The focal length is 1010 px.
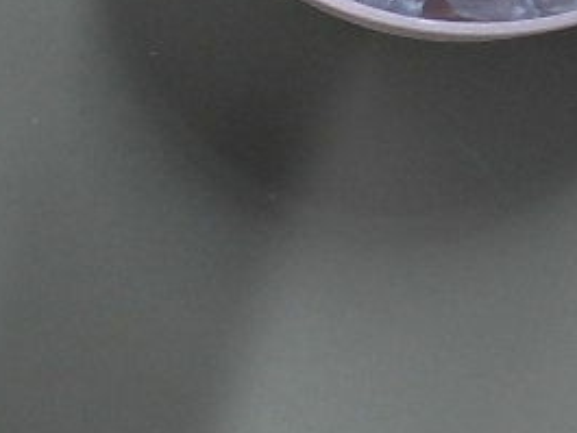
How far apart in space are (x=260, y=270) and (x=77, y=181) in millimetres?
73

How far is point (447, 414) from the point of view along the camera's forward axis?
1.169 feet

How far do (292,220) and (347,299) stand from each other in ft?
0.112

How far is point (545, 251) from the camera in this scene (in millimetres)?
359

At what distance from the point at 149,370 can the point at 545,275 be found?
14.5cm

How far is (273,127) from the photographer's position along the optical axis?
1.188 feet

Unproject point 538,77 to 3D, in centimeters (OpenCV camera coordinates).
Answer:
(8.8, -4.9, 36.2)

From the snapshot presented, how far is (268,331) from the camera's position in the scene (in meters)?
0.359

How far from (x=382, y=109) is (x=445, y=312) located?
7.5 centimetres

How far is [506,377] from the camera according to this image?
0.357 metres

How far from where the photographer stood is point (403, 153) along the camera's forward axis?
361 mm

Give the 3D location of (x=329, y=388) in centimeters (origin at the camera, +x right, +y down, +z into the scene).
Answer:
(1.5, 6.2, 35.8)

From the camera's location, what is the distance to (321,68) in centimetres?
36.3

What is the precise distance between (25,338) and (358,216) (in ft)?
0.420

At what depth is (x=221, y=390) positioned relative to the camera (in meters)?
0.358

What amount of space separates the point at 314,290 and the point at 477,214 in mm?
64

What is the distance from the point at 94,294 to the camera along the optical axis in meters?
0.360

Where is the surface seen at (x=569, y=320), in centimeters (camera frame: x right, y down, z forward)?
(9.9, 3.7, 35.7)
